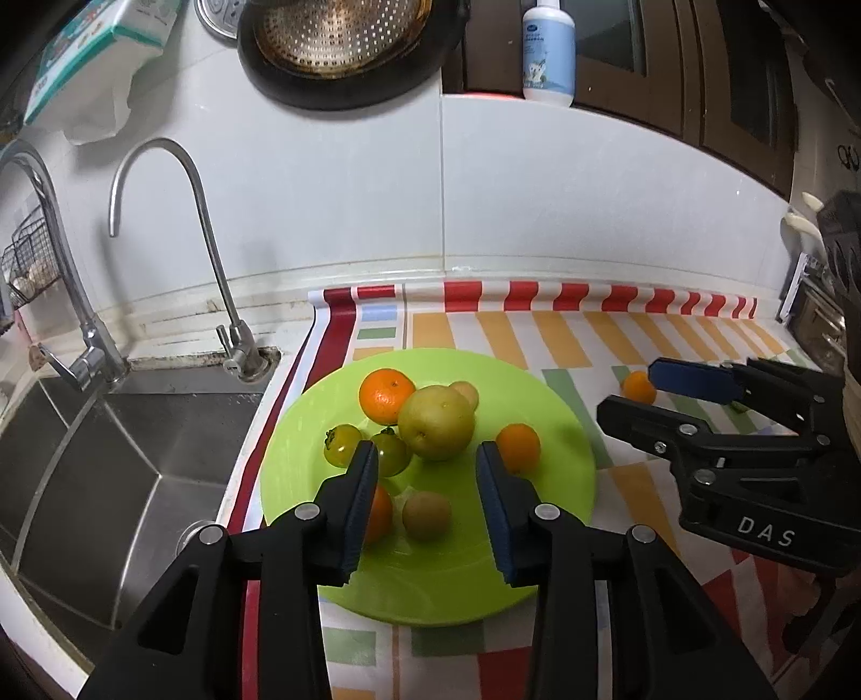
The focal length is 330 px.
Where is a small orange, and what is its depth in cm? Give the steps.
Location: (383, 390)
Edges: (370, 419), (397, 370)
Apparent span = √((397 - 370)² + (419 - 370)²) = 56 px
True span ≈ 4.0 cm
Distance = focal length · true span / apparent span = 330 · 4.0 / 56 = 23.6 cm
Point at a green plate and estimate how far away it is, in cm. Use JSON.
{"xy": [404, 582], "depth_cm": 14.6}
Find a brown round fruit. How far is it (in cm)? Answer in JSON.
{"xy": [425, 513], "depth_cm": 16.5}
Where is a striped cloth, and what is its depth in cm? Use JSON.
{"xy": [578, 336], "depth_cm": 34.0}
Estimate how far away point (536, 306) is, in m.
0.38
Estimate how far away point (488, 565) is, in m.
0.15
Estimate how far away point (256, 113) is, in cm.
24.1
